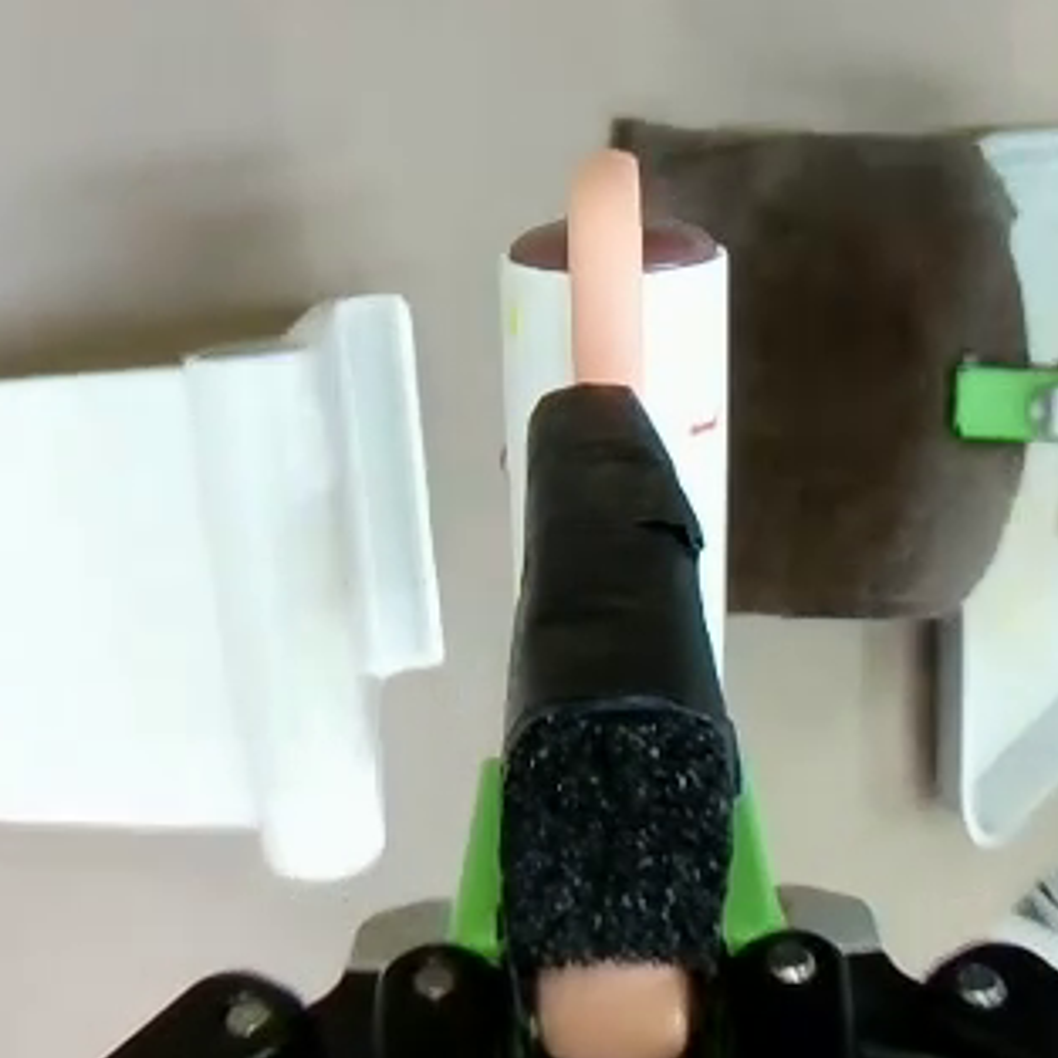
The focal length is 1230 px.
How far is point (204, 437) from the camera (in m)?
0.222
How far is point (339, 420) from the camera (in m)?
0.231
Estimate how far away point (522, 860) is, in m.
0.101
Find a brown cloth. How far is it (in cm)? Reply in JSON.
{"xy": [873, 278], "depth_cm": 38.0}
